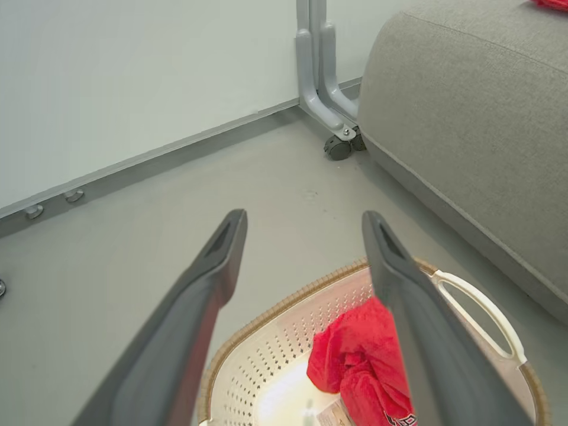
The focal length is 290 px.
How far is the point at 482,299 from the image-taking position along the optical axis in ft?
0.924

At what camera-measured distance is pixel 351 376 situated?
0.336 meters

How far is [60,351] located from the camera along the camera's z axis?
460 mm

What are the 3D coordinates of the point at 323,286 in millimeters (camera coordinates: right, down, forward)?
(46, 84, 332)

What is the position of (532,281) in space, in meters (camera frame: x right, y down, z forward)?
(0.334, 0.092, 0.367)

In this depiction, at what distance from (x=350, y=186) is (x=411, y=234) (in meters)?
0.164

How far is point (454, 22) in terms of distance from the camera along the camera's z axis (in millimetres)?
357

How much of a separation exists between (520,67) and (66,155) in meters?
0.736

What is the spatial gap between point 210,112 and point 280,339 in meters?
0.509

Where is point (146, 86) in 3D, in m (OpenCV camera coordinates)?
(-0.263, -0.243, 0.551)

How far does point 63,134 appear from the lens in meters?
0.534

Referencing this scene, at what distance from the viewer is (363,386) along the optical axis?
0.320 m

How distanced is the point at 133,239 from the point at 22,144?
0.254m

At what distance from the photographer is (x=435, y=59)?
0.373m

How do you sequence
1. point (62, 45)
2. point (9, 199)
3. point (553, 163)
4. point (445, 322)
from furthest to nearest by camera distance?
point (9, 199) → point (62, 45) → point (553, 163) → point (445, 322)

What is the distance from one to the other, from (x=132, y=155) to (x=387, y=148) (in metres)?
0.528

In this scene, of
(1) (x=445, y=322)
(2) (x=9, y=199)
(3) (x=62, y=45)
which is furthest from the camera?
(2) (x=9, y=199)

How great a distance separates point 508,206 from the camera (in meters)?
0.347

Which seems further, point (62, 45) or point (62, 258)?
point (62, 258)

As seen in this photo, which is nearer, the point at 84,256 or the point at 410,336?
the point at 410,336

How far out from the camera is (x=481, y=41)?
12.90 inches

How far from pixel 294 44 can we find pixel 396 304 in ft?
2.287
